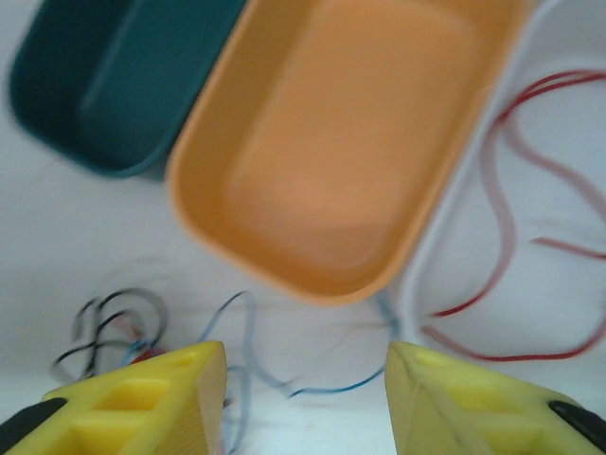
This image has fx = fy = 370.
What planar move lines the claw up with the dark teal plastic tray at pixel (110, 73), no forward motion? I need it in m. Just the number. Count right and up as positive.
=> [-0.18, 0.05]
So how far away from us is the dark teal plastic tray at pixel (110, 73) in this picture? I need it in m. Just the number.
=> 0.34
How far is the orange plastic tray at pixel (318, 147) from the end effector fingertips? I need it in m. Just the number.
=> 0.22
